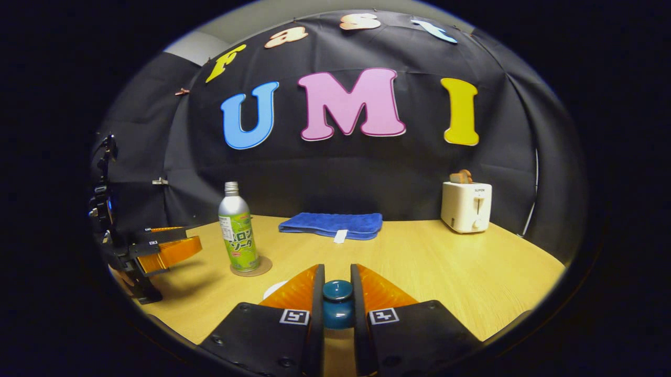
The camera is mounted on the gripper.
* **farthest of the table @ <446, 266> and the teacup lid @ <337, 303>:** the table
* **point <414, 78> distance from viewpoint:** 43.2 centimetres
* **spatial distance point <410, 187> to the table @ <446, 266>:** 39.3 centimetres
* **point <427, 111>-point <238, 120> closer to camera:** point <427, 111>
